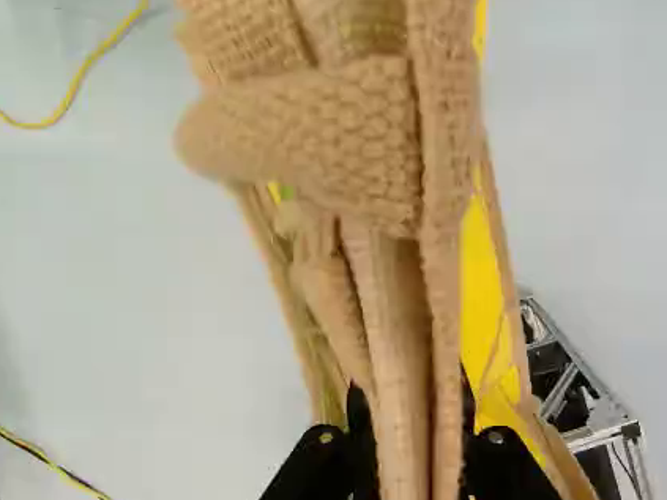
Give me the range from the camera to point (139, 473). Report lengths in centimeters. The z-distance from the camera to point (139, 473) is 133.3 centimeters.
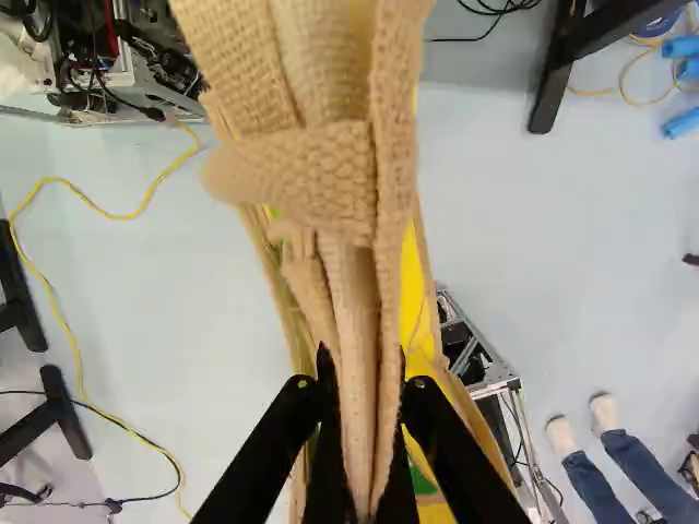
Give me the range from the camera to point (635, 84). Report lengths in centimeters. The z-distance from the camera to point (635, 84) is 80.5 centimeters.
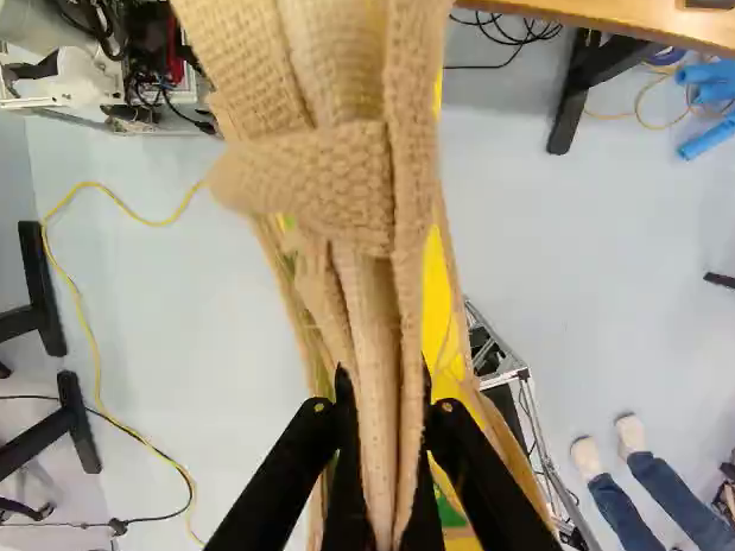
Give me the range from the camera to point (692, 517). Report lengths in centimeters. The z-distance from the camera to point (692, 517) is 86.0 centimeters.
